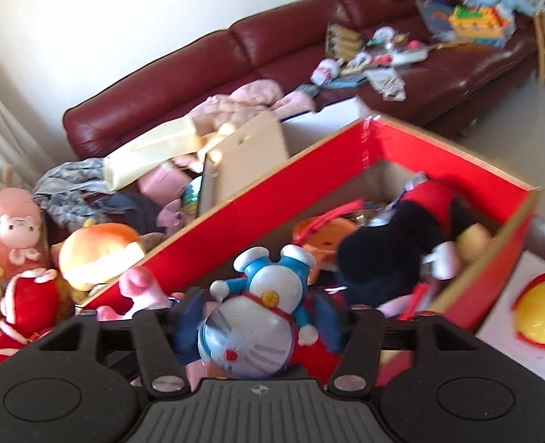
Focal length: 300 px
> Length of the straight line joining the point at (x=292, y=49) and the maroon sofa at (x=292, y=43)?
3.7 centimeters
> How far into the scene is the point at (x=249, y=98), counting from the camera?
127.0 centimeters
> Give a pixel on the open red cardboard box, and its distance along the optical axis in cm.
(x=251, y=200), 40.2 centimeters
